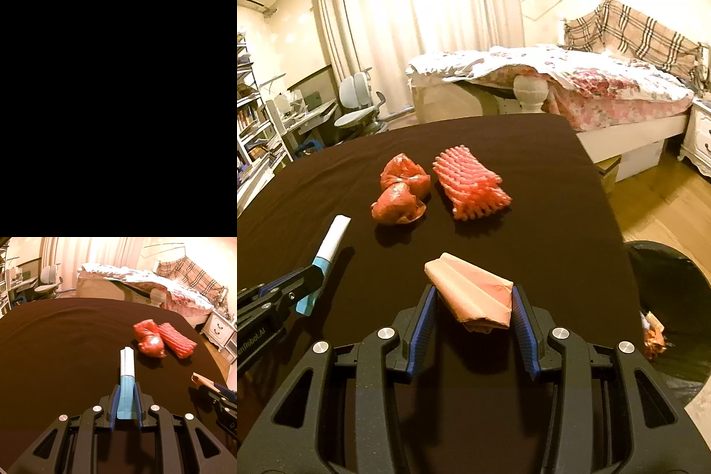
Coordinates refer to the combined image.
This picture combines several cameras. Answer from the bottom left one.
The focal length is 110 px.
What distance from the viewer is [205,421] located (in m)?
0.111

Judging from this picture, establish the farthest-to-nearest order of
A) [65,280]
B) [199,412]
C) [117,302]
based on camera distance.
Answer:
[65,280]
[117,302]
[199,412]

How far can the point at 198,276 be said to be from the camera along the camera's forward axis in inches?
54.16

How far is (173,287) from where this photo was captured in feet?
2.376

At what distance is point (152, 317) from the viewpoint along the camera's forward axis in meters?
0.310

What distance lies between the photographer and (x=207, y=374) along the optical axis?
180 mm

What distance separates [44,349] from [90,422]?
0.561ft

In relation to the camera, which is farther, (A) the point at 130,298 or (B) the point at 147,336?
(A) the point at 130,298

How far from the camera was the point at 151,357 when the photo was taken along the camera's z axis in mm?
192

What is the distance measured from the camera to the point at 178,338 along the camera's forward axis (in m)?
0.204

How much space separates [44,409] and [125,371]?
117mm

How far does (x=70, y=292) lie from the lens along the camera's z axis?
2.177 meters

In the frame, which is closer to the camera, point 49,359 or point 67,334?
point 49,359

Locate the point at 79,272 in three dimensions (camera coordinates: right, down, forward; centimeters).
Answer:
(-69.4, -141.5, 144.1)

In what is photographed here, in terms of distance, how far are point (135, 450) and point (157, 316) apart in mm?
346

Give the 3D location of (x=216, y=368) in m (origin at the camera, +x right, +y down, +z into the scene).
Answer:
(0.244, 0.029, 0.196)

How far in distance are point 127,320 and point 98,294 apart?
43.33 inches

